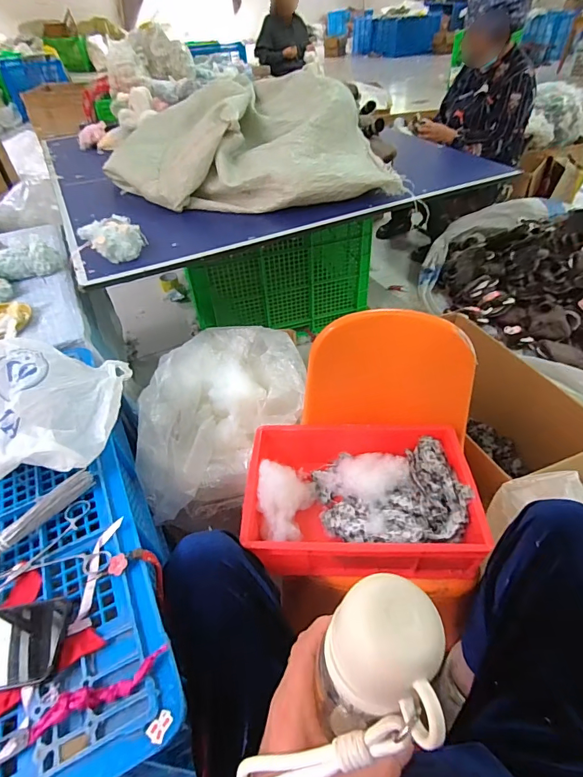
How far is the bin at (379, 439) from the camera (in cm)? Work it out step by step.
Endpoints: (242, 509), (485, 514)
True size ≈ 42.2 cm
Apparent size = √((485 − 242)² + (514 − 509)²) = 243 px
Focal length ≈ 400 px
Distance = focal length × true size ÷ apparent size = 400 × 42.2 ÷ 243 = 69.5 cm
